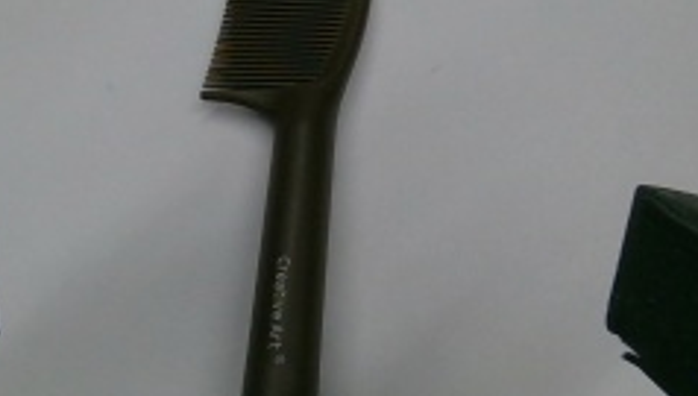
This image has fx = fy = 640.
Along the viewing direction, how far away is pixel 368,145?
Its depth is about 0.21 metres.

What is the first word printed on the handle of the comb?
Creative

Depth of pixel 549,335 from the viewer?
0.18 metres from the camera.

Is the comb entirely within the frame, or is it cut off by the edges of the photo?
The comb is cut off by the top and bottom edges of the photo.

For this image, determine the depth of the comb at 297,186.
It's about 0.18 metres away.

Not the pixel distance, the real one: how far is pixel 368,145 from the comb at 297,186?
Roughly 0.04 metres in a straight line.

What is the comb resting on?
The comb is resting on a plain, light grey surface.

